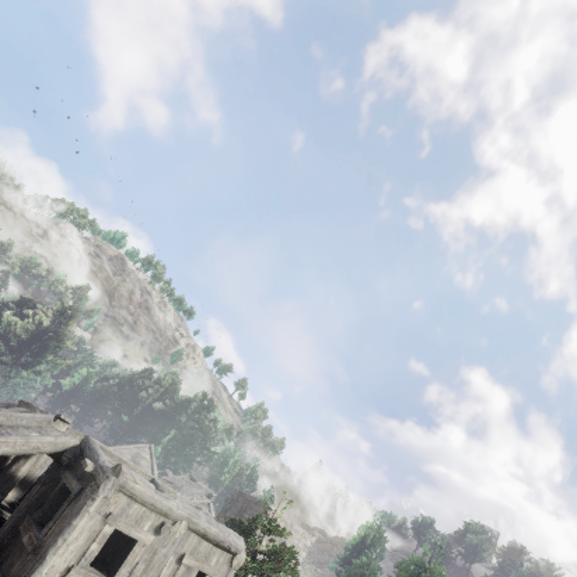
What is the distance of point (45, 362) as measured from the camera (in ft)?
165

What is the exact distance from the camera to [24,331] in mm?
48322

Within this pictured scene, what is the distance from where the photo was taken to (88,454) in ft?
37.5

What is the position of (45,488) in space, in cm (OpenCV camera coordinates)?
(-580, 496, 1138)

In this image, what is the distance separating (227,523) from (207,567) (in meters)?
7.95

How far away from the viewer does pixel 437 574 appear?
78.2ft

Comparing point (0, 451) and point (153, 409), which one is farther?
point (153, 409)

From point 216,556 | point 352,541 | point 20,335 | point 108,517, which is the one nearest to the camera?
point 108,517

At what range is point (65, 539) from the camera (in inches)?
377

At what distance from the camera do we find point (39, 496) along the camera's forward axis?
11286 millimetres

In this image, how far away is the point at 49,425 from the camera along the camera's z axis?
45.2 ft

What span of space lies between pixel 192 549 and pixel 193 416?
5331 cm

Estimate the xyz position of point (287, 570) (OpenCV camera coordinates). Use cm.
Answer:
(4, 1129, 1697)

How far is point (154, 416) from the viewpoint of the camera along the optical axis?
65.4m

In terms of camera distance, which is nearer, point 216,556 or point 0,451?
point 0,451

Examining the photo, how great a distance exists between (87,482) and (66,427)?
4.03 metres

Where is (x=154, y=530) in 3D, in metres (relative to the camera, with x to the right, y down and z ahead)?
(-3.14, 5.90, 10.82)

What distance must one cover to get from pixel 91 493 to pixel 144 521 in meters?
1.50

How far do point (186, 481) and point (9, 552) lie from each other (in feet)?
113

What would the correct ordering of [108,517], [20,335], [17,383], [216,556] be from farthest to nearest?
[17,383]
[20,335]
[216,556]
[108,517]

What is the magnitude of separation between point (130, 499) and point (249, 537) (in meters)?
9.83

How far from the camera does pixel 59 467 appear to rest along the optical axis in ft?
38.2

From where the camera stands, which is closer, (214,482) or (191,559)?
(191,559)
